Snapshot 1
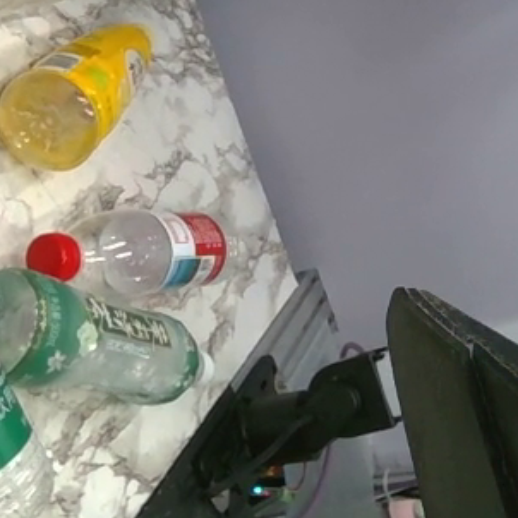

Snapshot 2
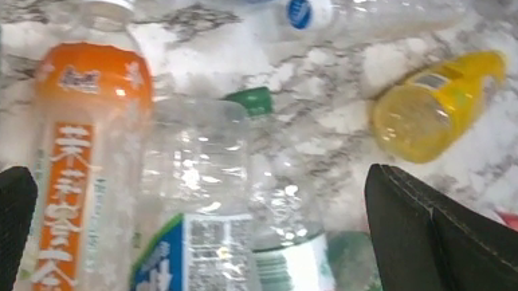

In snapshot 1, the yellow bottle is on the left.
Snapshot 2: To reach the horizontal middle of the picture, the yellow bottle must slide left.
